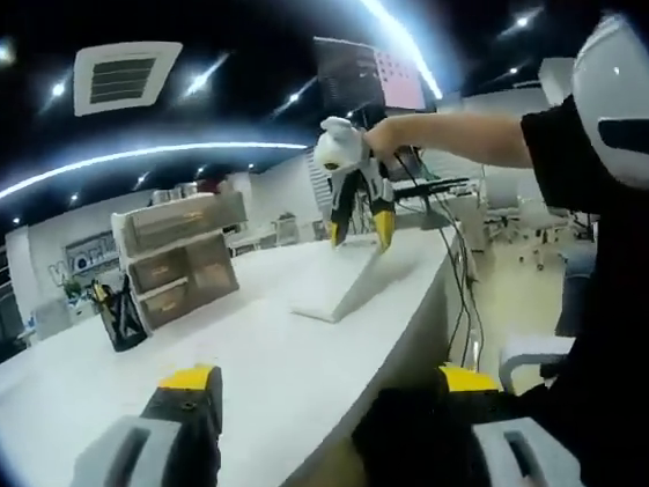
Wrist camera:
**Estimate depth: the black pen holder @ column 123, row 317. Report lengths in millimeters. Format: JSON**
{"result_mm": 313}

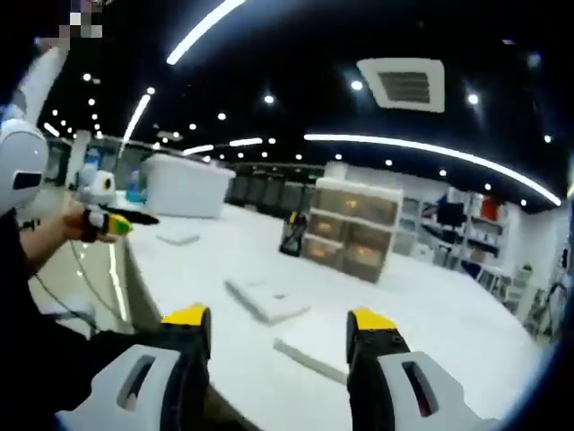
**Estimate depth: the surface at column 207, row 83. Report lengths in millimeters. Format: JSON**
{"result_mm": 2679}

